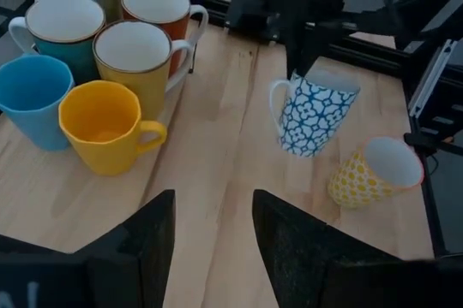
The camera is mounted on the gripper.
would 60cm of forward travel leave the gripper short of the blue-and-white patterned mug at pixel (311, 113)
nope
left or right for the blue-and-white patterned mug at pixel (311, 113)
right
